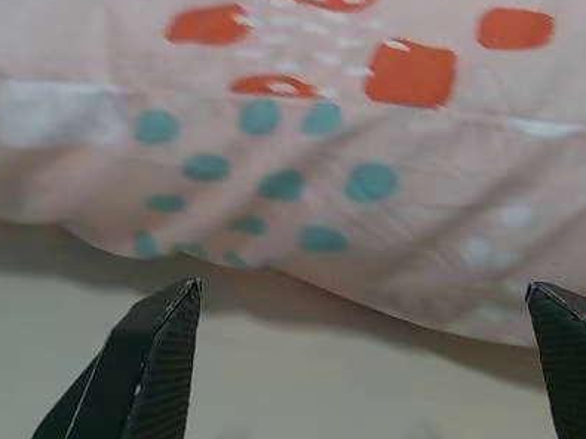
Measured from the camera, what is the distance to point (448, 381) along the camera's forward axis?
235 millimetres

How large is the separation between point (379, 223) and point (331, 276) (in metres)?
0.034

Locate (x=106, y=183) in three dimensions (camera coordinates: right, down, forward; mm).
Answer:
(-66, -13, 217)

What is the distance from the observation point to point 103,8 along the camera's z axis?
22.2cm

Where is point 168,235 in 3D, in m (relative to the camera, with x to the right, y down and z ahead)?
(-0.046, 0.006, 0.224)

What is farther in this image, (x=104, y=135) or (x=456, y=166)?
(x=104, y=135)

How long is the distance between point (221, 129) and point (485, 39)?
0.088 m

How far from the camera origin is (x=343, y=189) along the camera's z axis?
189 millimetres

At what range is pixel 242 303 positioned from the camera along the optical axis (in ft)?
0.901

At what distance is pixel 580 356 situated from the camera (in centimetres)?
9.1

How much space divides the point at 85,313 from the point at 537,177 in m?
0.210

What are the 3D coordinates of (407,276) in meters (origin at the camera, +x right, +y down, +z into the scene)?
(0.038, 0.019, 0.200)

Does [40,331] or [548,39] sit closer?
[548,39]

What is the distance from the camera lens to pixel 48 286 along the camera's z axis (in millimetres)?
303

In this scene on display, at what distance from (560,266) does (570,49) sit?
2.57 inches

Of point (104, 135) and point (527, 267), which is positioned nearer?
point (527, 267)

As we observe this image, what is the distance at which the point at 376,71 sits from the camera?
0.625ft

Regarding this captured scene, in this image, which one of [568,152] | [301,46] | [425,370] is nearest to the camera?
[568,152]

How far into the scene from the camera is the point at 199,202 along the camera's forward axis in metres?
0.209

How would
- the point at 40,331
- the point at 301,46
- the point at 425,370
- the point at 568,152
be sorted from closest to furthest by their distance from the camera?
1. the point at 568,152
2. the point at 301,46
3. the point at 425,370
4. the point at 40,331

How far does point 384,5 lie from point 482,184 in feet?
0.230

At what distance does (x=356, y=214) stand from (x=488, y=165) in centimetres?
4.3

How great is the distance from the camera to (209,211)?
0.688ft
